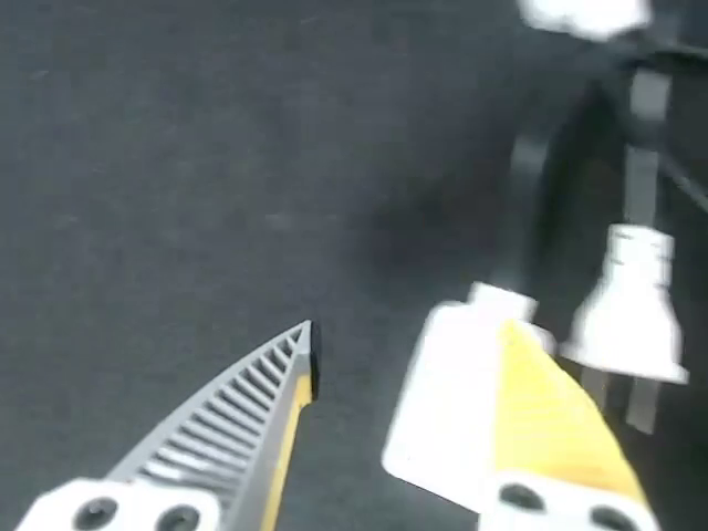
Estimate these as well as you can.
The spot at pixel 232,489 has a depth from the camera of 3.1 inches.
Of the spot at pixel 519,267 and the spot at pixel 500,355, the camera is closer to the spot at pixel 500,355.
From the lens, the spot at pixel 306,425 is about 6.3 inches away.
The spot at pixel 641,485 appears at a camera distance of 5.5 inches.
